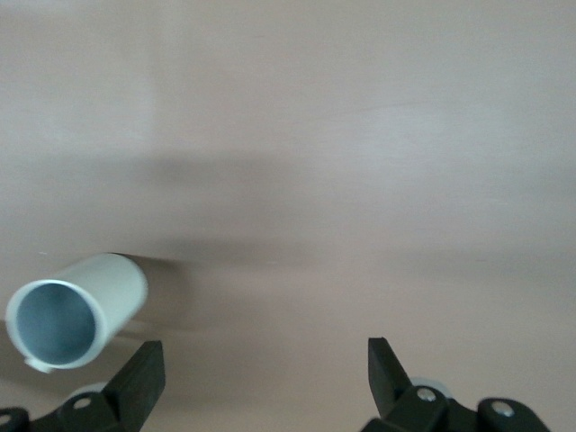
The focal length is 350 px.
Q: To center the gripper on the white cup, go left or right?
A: Left
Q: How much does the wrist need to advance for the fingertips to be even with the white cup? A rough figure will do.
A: 182 mm
